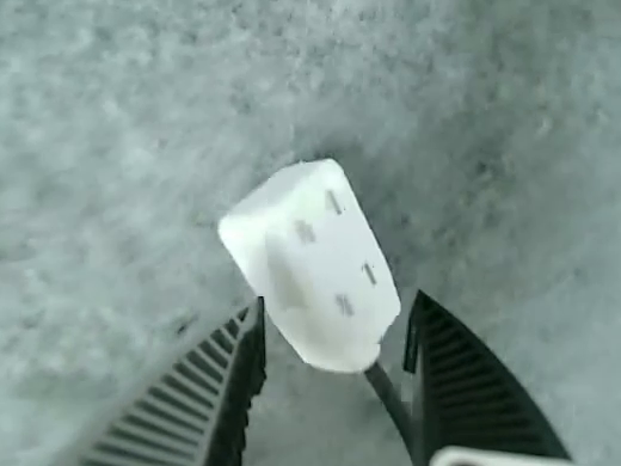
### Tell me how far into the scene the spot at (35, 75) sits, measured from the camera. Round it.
13 centimetres

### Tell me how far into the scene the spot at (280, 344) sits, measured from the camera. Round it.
16 centimetres

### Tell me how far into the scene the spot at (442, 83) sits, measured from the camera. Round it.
15 centimetres

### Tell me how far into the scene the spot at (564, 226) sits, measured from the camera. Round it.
16 centimetres

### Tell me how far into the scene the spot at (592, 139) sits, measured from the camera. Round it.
16 centimetres

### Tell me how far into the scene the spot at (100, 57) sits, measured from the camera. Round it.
13 centimetres

